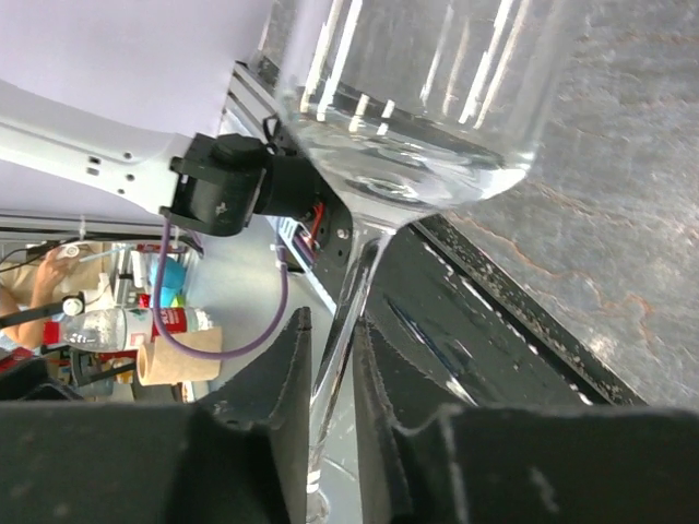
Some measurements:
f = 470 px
the point at [615, 51] camera depth (mm): 264
the point at [514, 388] depth from viewpoint (mm): 309
point-to-point distance the point at [35, 81]–the point at [427, 258] (mm): 550
Distance (the point at [674, 150], the point at [514, 388]) (mm): 165
